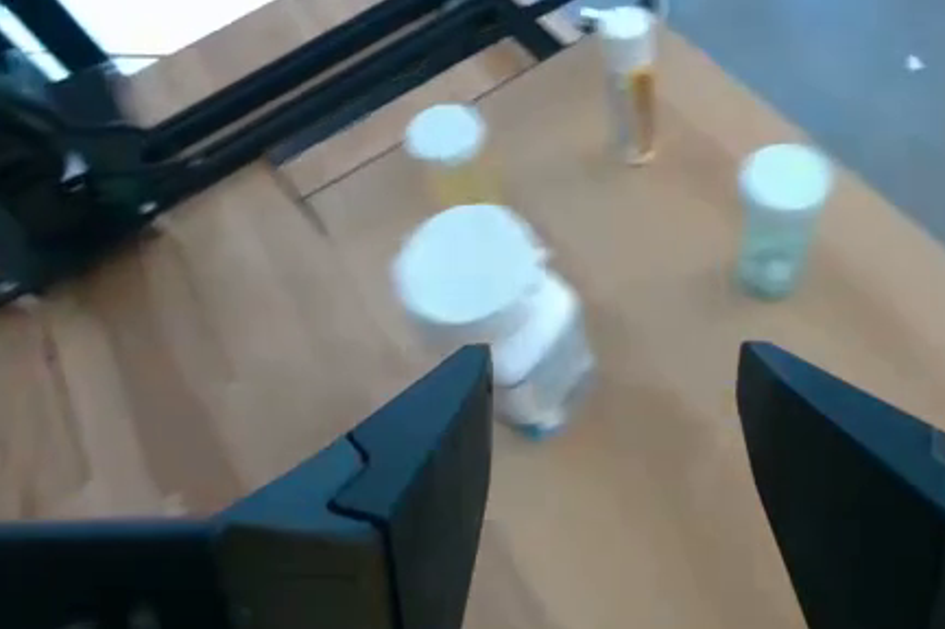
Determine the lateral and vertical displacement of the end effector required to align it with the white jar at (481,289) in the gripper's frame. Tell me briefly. It's 3.2cm to the left and 2.2cm down.
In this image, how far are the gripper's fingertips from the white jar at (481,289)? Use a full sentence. The distance from the fingertips to the white jar at (481,289) is 8.9cm.
